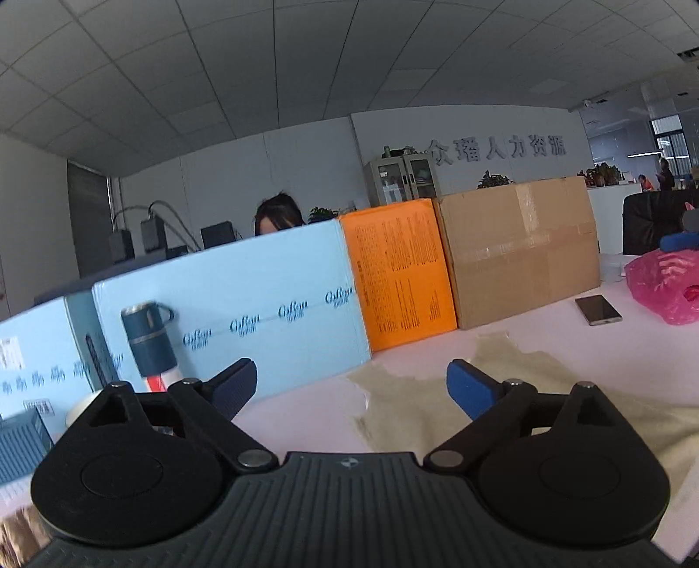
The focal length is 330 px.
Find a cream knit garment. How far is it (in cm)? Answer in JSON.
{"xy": [415, 415], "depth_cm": 38.0}
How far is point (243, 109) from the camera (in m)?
2.996
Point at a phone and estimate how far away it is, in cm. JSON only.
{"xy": [599, 309], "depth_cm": 51.5}
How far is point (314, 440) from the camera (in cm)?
39.3
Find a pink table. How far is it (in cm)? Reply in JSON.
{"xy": [306, 420], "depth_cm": 45.3}
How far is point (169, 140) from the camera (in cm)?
304.6
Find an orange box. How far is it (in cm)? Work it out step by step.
Pixel: (402, 271)
Endpoints: (385, 206), (418, 340)
Apparent span = √((418 - 385)² + (340 - 206)²) = 138 px
Real span ≈ 29.1 cm
Depth = focal length · real span / apparent span = 330 · 29.1 / 138 = 69.6 cm
